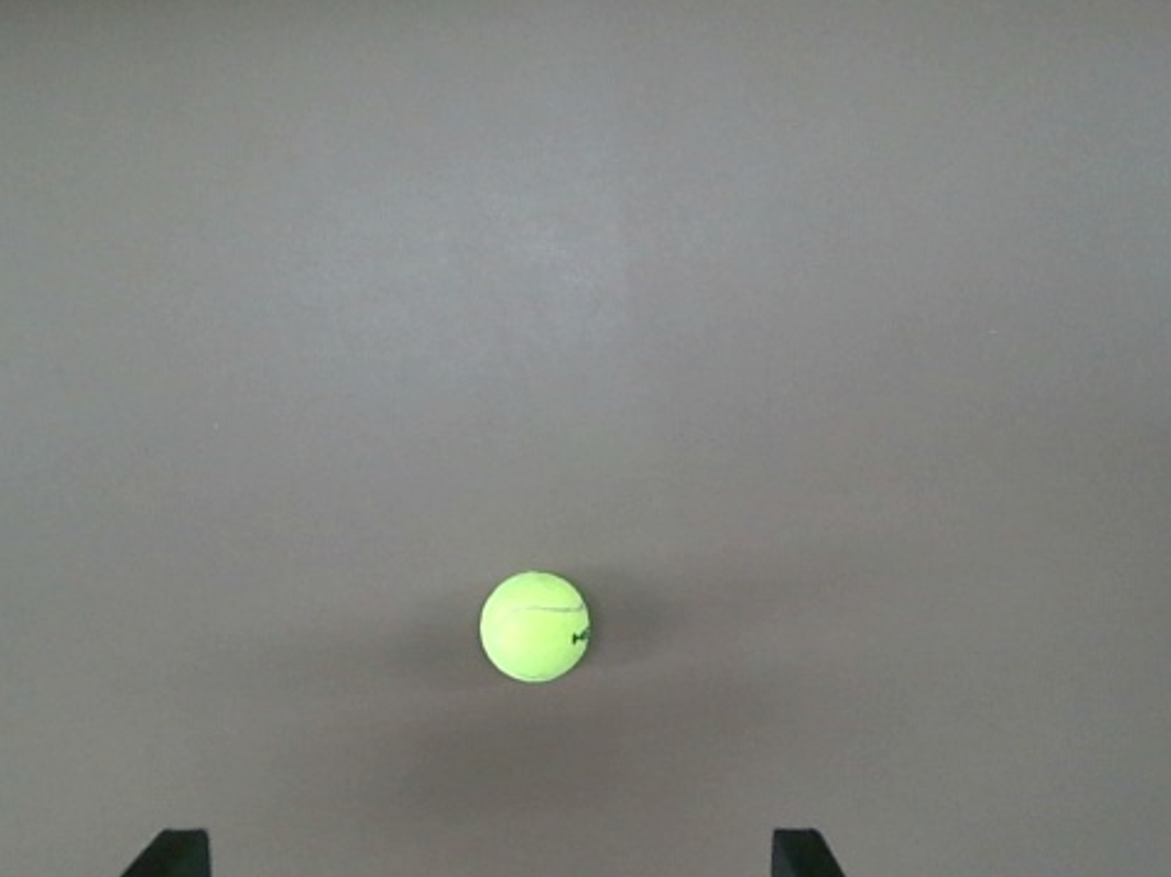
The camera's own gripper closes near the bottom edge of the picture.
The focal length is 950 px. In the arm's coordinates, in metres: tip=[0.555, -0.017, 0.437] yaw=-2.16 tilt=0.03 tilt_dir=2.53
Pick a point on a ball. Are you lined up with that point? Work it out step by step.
Ball: pixel (532, 616)
Where the gripper would land: (538, 499)
Offset right in the image ≈ -0.004 m
Offset up in the image ≈ -0.061 m
Image right, in the arm's axes = (cos(yaw), sin(yaw)) = (cos(-2.16), sin(-2.16)) = (-0.556, -0.831)
Image up, in the arm's axes = (-sin(yaw), cos(yaw)) = (0.831, -0.556)
Move = offset right × image right + offset up × image up = -0.004 × (-0.556, -0.831) + (-0.061) × (0.831, -0.556) = (-0.048, 0.037) m
New position = tip + move = (0.555, -0.017) + (-0.048, 0.037) = (0.507, 0.020) m
Distance to move = √((-0.048)² + 0.037²) = 0.061 m
Lined up (within 0.02 m)? 0.061 ≥ 0.02, so no
